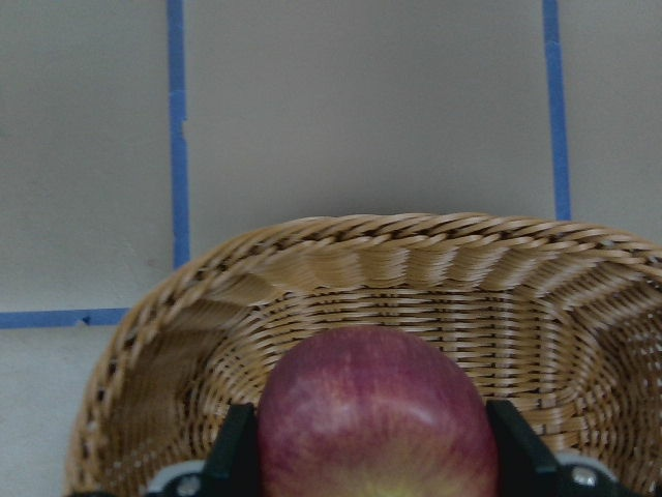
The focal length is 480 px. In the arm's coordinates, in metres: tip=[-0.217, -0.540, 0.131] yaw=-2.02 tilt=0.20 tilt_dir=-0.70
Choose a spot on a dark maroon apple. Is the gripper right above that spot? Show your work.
Dark maroon apple: pixel (368, 413)
Where the gripper would land: (368, 423)
Gap right in the image ≈ -0.004 m
Gap up in the image ≈ 0.010 m
Image right, in the arm's axes = (cos(yaw), sin(yaw)) = (cos(-2.02), sin(-2.02)) = (-0.434, -0.901)
Image up, in the arm's axes = (-sin(yaw), cos(yaw)) = (0.901, -0.434)
Move = gap right × image right + gap up × image up = -0.004 × (-0.434, -0.901) + 0.010 × (0.901, -0.434) = (0.011, -0.001) m
Goal = tip + move = (-0.217, -0.540) + (0.011, -0.001) = (-0.206, -0.541) m
Distance to move = √(0.011² + (-0.001)²) = 0.011 m
Lined up (within 0.02 m)? 0.011 < 0.02, so yes
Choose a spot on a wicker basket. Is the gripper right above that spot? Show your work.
Wicker basket: pixel (545, 308)
Where the gripper would land: (368, 423)
Gap right in the image ≈ 0.118 m
Gap up in the image ≈ 0.032 m
Image right, in the arm's axes = (cos(yaw), sin(yaw)) = (cos(-2.02), sin(-2.02)) = (-0.434, -0.901)
Image up, in the arm's axes = (-sin(yaw), cos(yaw)) = (0.901, -0.434)
Move = gap right × image right + gap up × image up = 0.118 × (-0.434, -0.901) + 0.032 × (0.901, -0.434) = (-0.022, -0.120) m
Goal = tip + move = (-0.217, -0.540) + (-0.022, -0.120) = (-0.239, -0.660) m
Distance to move = √((-0.022)² + (-0.120)²) = 0.122 m
Lined up (within 0.02 m)? 0.122 ≥ 0.02, so no
